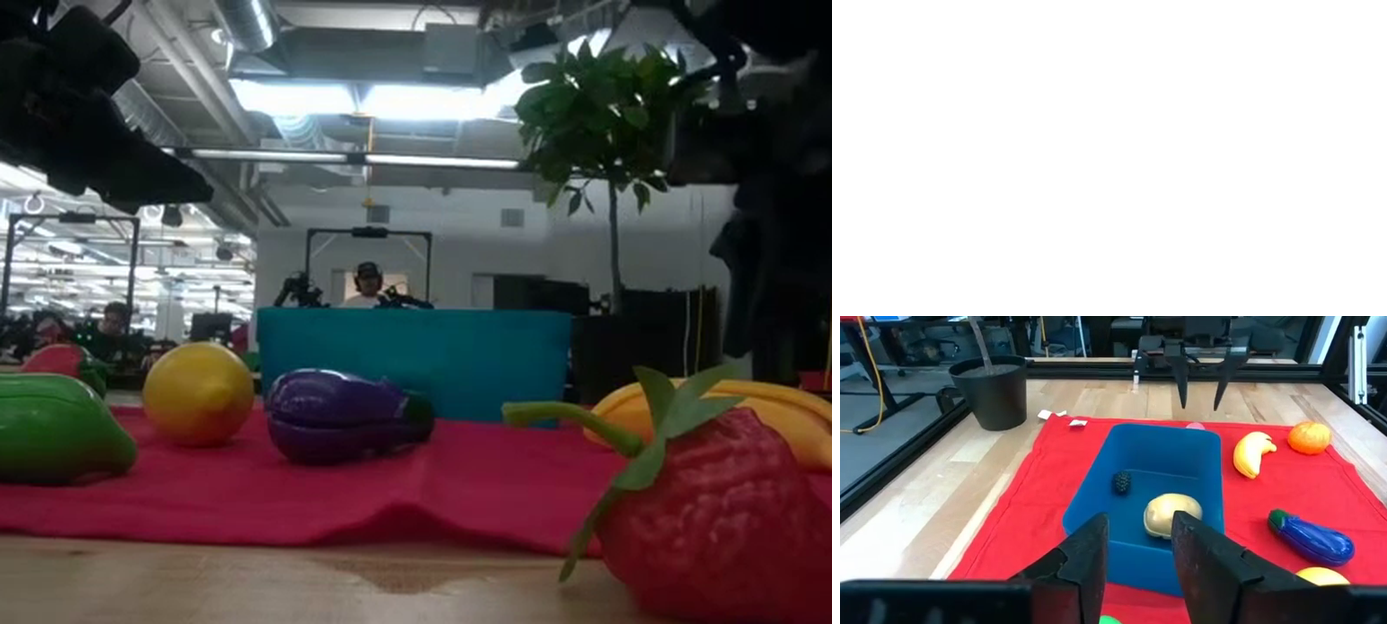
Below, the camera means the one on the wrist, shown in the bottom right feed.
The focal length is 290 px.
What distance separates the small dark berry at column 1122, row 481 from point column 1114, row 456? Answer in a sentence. I get 3.4 cm.
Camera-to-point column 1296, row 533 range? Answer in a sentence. It's roughly 26.5 cm from the lens.
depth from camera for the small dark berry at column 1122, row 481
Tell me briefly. 34.5 cm or so.
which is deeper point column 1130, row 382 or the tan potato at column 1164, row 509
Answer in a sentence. The farther one is point column 1130, row 382.
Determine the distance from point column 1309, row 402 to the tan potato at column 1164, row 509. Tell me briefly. Around 45.0 cm, point to point.
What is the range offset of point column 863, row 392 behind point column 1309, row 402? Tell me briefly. 234.6 cm.
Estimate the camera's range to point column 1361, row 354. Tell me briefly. Approximately 54.2 cm.
